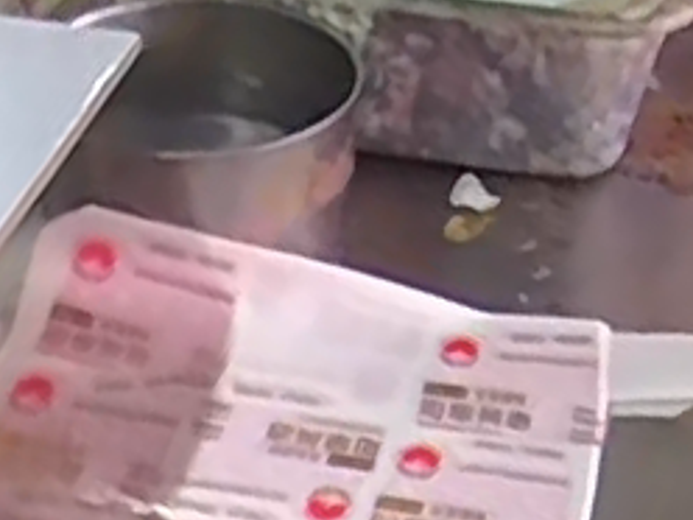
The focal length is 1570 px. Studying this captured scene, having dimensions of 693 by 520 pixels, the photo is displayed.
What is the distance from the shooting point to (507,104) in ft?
2.368

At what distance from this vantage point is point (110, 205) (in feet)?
2.118

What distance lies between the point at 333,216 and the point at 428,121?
11.1 cm

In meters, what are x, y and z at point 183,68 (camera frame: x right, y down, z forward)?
(-0.074, -0.087, 0.727)

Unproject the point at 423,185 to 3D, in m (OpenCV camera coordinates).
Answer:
(0.037, -0.036, 0.757)

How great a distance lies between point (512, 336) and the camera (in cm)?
63.7

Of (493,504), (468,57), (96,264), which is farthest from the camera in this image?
(468,57)

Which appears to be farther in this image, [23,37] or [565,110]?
[565,110]

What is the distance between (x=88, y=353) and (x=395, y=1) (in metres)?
0.205

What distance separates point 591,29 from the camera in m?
0.675

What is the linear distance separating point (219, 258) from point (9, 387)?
0.311ft

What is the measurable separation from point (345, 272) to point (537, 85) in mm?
136

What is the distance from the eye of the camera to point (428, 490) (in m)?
0.576

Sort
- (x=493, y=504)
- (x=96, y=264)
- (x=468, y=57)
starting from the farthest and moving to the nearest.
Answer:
(x=468, y=57), (x=96, y=264), (x=493, y=504)

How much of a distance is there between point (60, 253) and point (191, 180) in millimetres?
59

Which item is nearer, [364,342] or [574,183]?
[364,342]

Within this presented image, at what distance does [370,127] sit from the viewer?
2.469 feet

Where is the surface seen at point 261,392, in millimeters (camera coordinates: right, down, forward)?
(-33, 52, 619)

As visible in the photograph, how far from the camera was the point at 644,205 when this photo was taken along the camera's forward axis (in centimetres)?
74.2

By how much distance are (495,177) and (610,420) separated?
0.606 feet

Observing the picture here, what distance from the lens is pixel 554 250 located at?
696mm

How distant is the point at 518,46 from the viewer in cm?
69.2

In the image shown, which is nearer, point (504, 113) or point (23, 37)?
point (23, 37)
